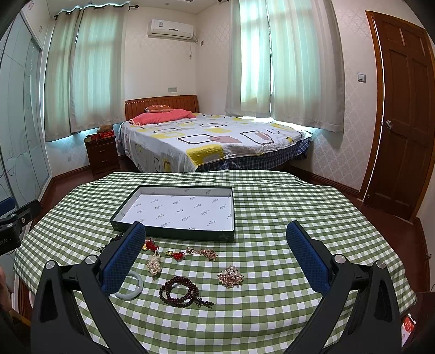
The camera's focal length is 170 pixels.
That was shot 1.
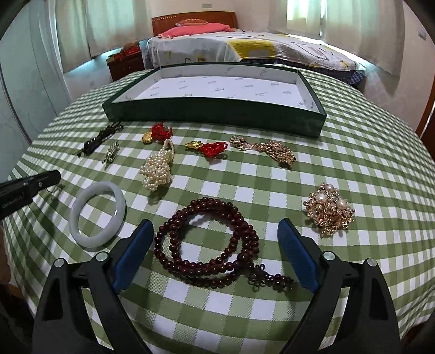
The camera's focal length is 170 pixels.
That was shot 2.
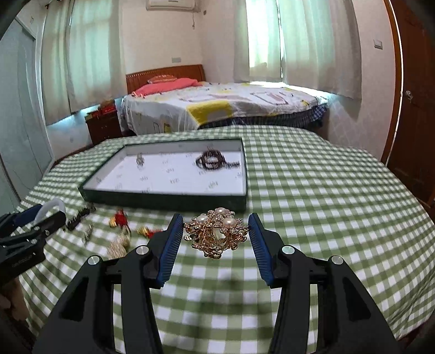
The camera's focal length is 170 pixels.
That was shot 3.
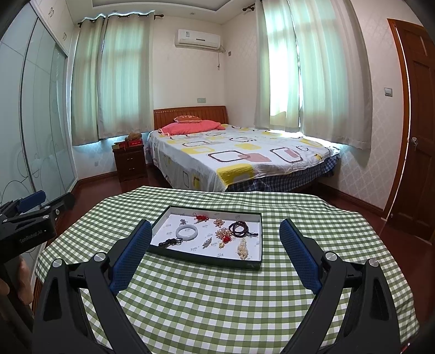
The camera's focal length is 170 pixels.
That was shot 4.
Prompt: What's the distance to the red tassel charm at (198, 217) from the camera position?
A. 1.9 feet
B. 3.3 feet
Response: A.

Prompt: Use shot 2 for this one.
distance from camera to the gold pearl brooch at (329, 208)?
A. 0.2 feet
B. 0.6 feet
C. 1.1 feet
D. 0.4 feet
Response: D.

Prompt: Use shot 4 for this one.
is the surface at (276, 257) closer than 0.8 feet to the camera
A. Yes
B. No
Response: B.

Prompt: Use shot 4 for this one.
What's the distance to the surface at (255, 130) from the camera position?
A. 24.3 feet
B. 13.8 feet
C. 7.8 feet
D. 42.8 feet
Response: C.

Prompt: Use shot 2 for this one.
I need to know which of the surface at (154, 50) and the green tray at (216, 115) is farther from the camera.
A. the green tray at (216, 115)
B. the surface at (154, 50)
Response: B.

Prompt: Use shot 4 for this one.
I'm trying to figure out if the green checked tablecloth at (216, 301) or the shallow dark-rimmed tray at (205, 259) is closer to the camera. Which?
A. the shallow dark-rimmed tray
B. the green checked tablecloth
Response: B.

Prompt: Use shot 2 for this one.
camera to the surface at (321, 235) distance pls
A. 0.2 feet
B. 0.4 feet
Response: B.

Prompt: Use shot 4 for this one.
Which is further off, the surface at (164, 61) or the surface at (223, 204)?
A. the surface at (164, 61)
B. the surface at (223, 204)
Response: A.

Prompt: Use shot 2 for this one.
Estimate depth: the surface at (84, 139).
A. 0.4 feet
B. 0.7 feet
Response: B.

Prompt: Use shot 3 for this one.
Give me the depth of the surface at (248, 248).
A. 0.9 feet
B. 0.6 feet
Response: B.

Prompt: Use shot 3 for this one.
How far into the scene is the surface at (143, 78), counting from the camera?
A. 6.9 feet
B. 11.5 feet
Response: A.

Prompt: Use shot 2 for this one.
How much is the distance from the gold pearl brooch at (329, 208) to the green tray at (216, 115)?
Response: 0.5 feet

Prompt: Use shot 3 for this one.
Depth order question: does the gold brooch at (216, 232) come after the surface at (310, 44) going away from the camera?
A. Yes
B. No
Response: B.

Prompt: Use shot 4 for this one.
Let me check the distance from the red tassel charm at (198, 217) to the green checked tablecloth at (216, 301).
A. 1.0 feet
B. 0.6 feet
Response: A.

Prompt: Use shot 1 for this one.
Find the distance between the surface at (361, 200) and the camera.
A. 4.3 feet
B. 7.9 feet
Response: A.

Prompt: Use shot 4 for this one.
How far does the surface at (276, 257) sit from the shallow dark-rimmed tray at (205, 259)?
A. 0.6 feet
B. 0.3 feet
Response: A.

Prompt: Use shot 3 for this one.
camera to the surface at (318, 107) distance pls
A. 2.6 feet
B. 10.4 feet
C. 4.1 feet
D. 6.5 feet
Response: C.

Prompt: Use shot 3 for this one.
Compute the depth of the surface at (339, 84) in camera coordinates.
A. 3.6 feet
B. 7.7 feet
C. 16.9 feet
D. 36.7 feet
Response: A.

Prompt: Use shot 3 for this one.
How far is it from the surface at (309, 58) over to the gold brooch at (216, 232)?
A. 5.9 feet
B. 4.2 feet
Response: A.

